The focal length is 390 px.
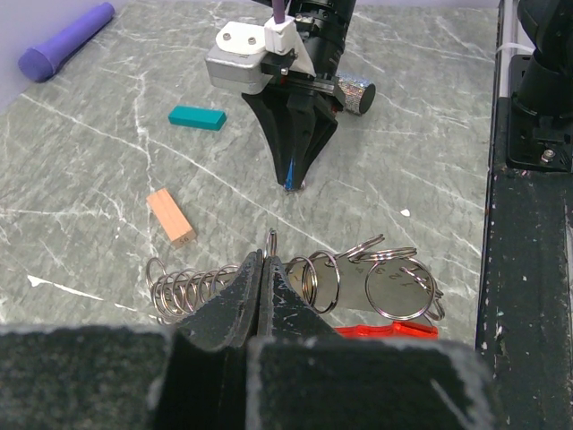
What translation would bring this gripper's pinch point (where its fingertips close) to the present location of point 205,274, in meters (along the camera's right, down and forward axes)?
(-0.069, 0.038, 0.216)

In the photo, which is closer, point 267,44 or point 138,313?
point 267,44

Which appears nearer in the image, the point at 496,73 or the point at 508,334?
the point at 508,334

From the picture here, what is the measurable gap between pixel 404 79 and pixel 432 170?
0.17 metres

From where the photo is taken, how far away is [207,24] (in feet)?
2.27

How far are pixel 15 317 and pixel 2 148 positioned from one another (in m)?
0.30

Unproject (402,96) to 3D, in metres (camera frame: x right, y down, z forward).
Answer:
(0.149, -0.153, 0.499)

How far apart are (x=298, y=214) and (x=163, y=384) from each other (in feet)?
1.22

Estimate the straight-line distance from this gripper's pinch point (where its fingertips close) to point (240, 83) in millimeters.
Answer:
165

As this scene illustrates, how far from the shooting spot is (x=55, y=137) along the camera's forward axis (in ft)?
1.78

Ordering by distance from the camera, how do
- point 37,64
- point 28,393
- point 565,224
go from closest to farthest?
point 28,393 < point 565,224 < point 37,64

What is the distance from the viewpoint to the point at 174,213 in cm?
40.8

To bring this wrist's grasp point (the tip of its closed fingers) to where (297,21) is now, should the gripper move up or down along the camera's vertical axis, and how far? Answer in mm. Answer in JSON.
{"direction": "up", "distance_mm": 181}

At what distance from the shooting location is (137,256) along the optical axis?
398mm

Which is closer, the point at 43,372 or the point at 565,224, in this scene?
the point at 43,372

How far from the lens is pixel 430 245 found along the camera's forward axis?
1.189ft

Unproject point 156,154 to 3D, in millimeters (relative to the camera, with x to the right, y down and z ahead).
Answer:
(-166, -77, 491)

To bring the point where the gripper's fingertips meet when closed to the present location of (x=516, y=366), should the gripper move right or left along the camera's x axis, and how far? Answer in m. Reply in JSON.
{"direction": "right", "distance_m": 0.181}

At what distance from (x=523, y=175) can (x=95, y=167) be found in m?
0.50

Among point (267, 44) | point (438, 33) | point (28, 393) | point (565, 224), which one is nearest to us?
point (28, 393)

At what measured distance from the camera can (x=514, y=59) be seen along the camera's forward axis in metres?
0.50

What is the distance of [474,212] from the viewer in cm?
37.8

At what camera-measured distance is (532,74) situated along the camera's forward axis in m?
0.40

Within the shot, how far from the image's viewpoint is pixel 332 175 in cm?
43.1

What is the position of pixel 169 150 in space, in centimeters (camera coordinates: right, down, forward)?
(-15.0, -8.3, 49.4)

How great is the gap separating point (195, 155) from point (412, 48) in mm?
349

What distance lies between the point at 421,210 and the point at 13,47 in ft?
2.19
